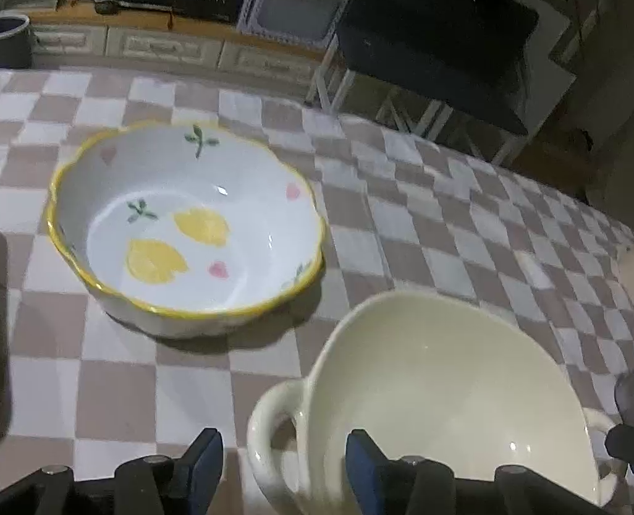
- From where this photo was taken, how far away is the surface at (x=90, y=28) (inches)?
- 61.1in
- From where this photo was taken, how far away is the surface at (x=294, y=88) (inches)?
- 77.0in
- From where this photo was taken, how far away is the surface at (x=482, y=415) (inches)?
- 9.8in
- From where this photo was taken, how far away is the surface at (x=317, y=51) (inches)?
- 72.3in
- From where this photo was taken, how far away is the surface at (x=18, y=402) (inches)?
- 6.8in
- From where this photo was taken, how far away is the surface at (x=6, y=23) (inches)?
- 52.9in
